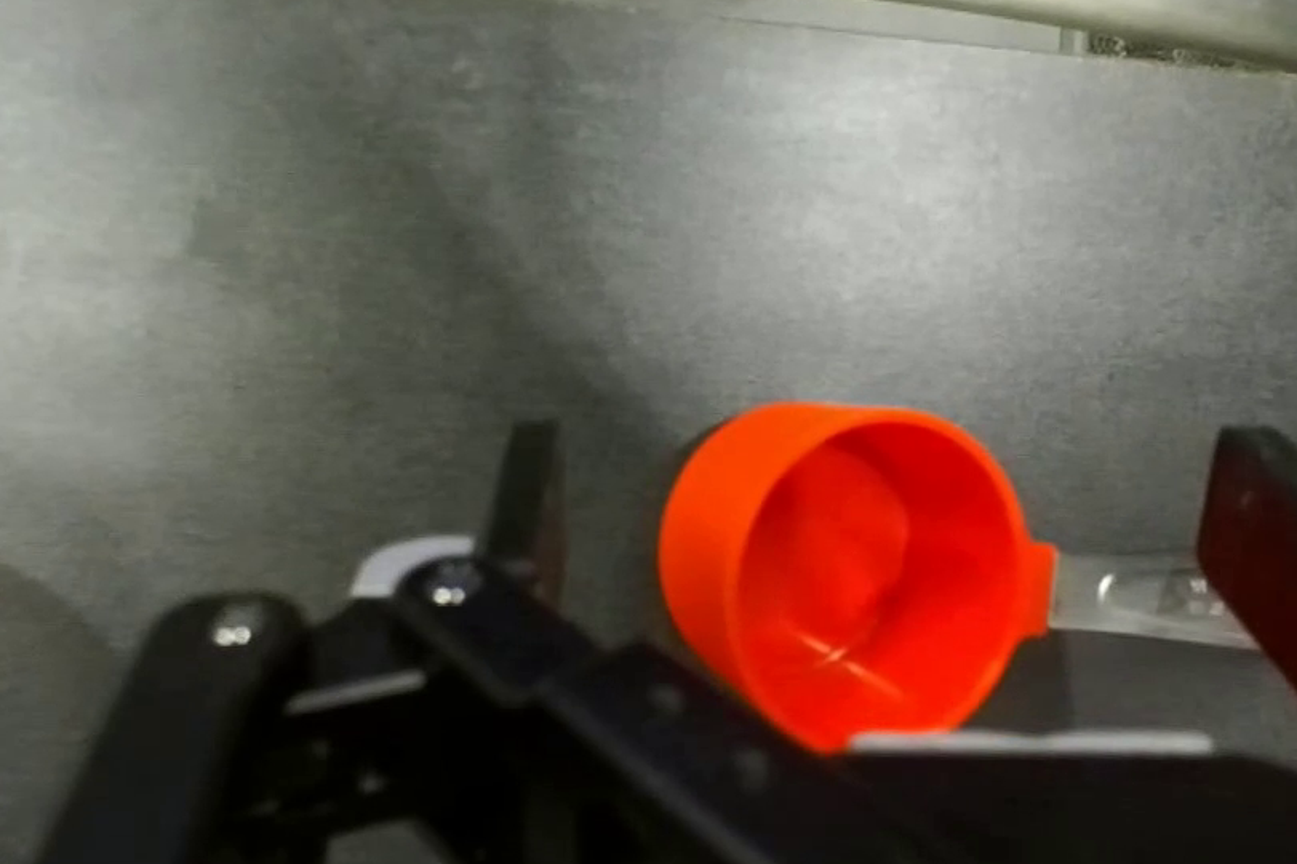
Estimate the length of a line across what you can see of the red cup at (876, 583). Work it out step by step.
Physical size ≈ 6.0 cm
Edge pixels: (706, 437), (994, 684)
Size in pixels = √((994 - 706)² + (684 - 437)²) = 379 px
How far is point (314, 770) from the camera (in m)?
0.109
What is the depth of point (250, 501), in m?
0.213
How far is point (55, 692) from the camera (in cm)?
21.1
